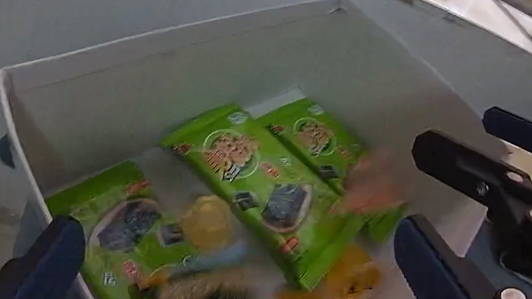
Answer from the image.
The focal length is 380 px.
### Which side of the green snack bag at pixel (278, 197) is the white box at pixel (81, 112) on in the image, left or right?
Left

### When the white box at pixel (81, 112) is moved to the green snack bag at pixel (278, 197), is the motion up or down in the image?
Down

